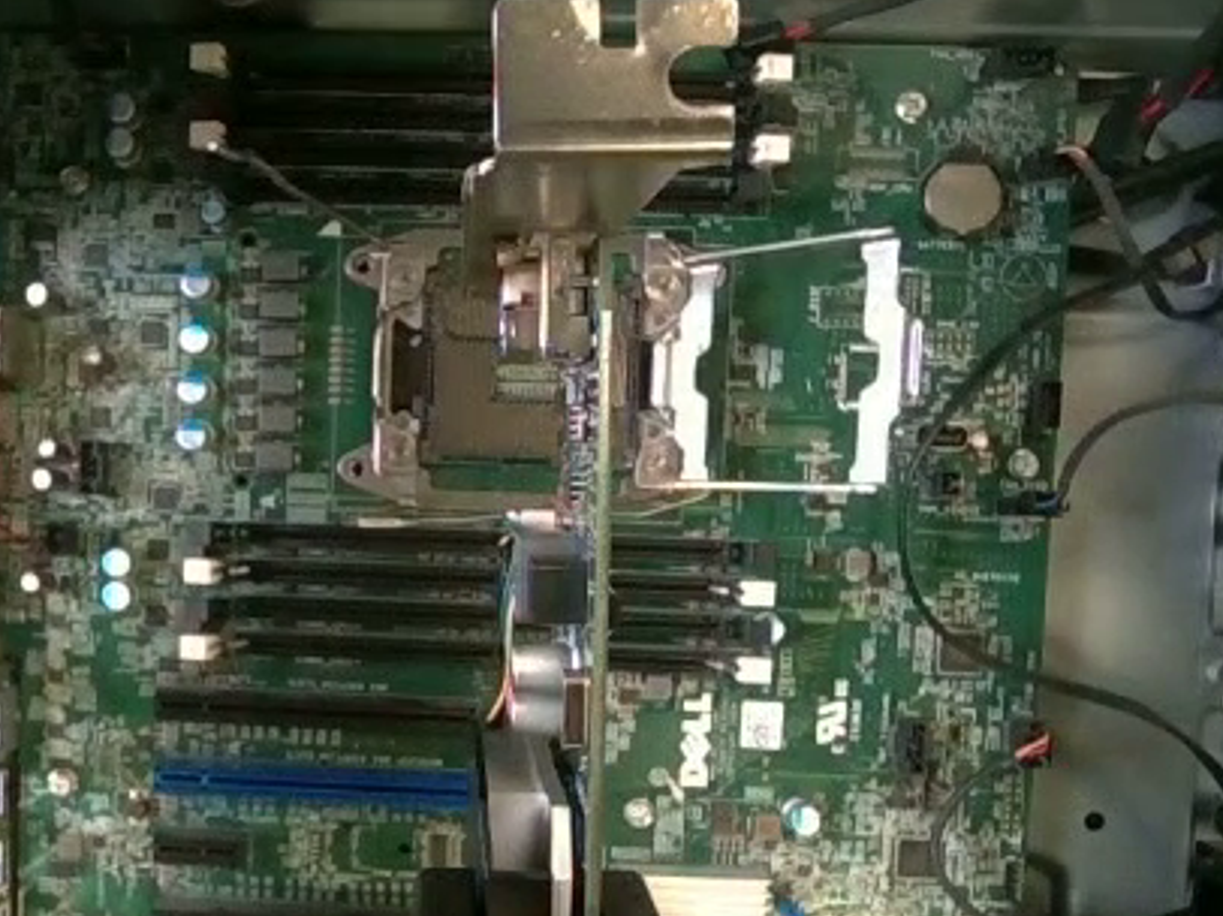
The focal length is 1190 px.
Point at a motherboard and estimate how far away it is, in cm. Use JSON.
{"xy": [284, 477], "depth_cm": 32.9}
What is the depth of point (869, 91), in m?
0.312
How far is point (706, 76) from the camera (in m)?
0.311
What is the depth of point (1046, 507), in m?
0.300
